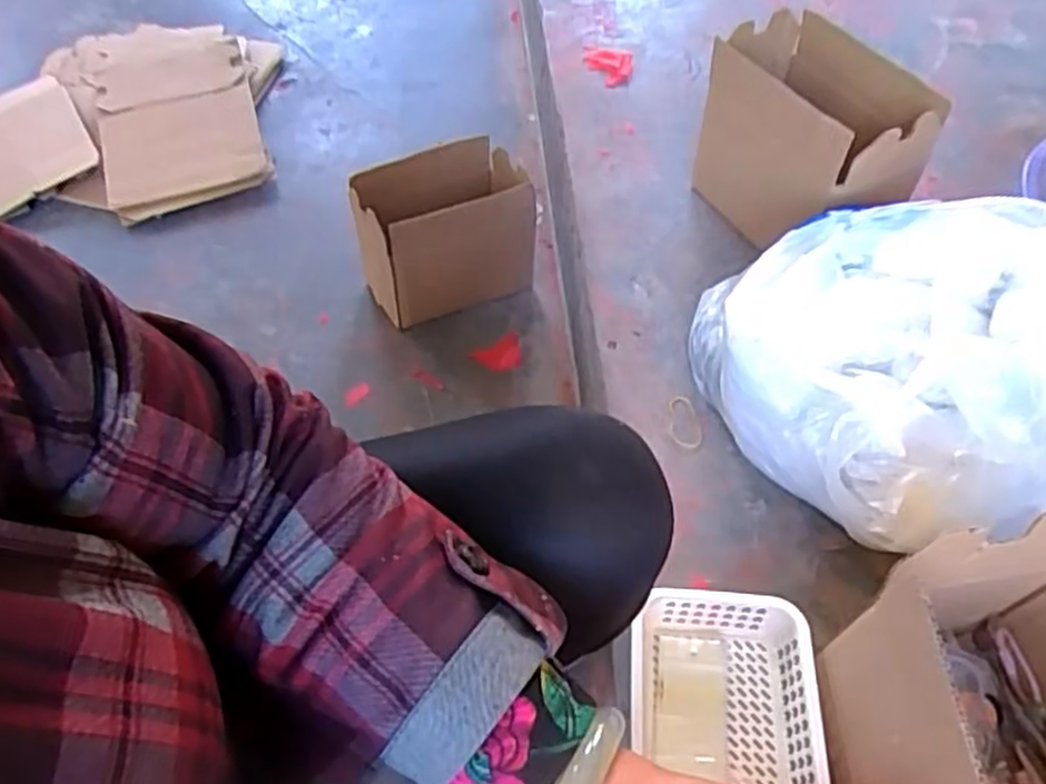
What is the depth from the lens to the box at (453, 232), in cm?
101.3
